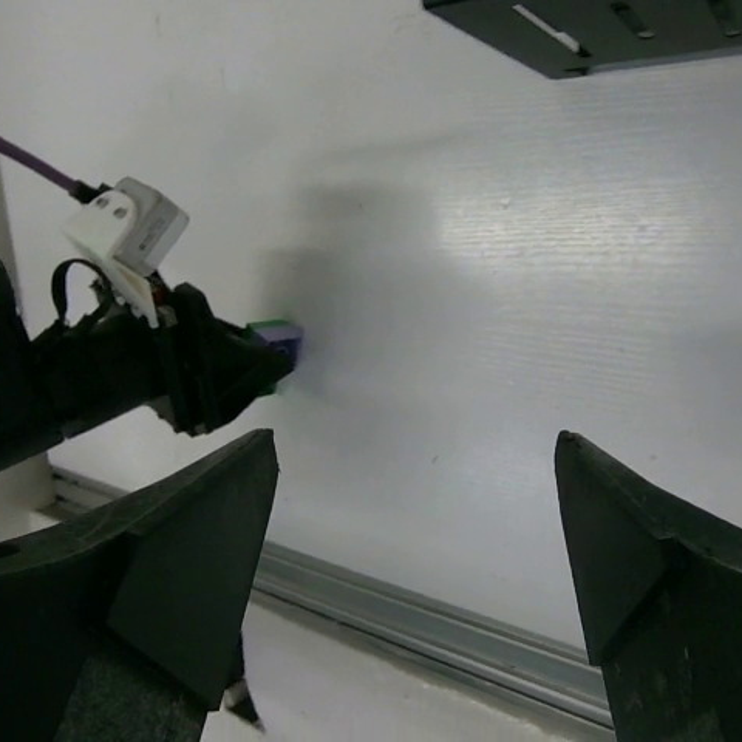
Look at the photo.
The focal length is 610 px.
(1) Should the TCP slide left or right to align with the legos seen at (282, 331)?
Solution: left
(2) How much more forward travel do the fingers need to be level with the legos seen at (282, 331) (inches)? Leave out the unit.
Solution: 9.2
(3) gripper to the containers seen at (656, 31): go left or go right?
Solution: right
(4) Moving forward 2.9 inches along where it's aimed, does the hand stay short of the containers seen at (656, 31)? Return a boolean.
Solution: True
